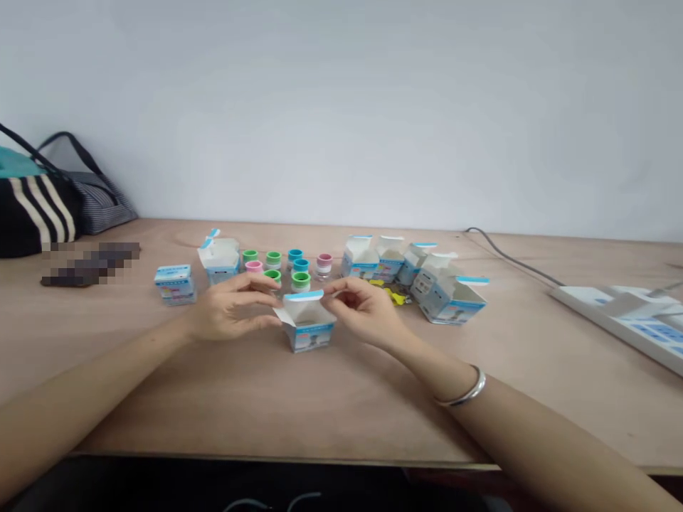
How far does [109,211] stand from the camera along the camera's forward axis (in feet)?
1.468

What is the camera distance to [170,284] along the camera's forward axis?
28.2 cm

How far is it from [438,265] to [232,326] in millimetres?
330

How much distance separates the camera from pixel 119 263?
40.4 cm

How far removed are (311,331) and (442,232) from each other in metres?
0.621

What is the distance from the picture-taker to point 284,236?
0.545m

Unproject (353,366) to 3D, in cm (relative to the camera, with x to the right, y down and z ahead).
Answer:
(1.2, 17.3, 28.4)

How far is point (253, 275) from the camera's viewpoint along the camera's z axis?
0.802 ft

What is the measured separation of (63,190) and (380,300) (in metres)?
0.665

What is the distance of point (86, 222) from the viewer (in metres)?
0.418

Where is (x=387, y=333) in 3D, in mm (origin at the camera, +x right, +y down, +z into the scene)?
(42, 98, 236)

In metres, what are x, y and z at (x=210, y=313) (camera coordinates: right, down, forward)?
(-0.133, 0.078, 0.213)

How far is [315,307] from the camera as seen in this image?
0.310 m

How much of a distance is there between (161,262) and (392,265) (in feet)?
1.620

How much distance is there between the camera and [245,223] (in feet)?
1.757

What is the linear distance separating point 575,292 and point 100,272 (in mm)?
900

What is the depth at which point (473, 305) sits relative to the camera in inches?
13.83
